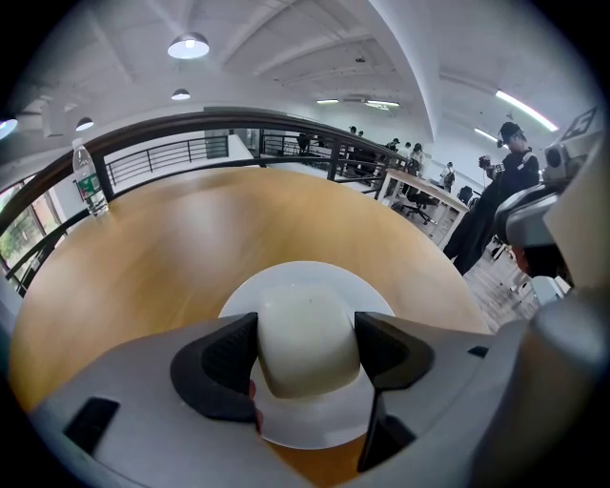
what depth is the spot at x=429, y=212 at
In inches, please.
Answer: 104.0 inches
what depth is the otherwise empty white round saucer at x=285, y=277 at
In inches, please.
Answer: 5.4 inches
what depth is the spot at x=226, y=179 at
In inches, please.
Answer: 14.8 inches
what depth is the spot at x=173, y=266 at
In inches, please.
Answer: 5.2 inches
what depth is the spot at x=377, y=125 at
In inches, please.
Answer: 163.1 inches
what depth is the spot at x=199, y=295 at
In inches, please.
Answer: 4.5 inches
